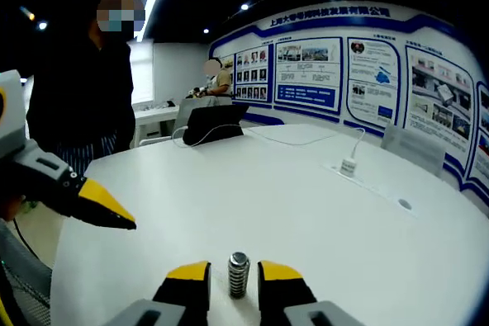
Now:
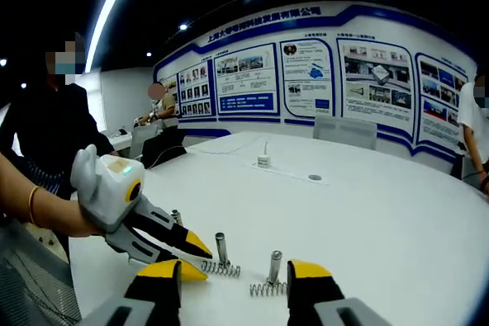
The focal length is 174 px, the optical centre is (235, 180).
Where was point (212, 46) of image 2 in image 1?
[274, 31]
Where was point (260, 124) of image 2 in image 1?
[317, 120]
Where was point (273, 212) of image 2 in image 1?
[376, 256]
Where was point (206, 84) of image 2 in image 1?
[265, 69]
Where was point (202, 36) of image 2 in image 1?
[264, 19]
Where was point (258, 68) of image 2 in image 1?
[322, 60]
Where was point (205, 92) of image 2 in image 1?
[263, 77]
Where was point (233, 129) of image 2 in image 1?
[288, 120]
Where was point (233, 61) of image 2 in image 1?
[296, 49]
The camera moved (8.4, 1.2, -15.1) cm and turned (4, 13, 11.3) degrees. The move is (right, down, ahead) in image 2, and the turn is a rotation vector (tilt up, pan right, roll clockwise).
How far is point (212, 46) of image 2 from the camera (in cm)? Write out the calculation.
Match in image 1: (274, 31)
Lens distortion: too large to triangulate
Estimated depth ≈ 237.7 cm
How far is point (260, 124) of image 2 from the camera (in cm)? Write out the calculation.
Match in image 1: (317, 120)
Lens distortion: too large to triangulate
Estimated depth ≈ 250.1 cm
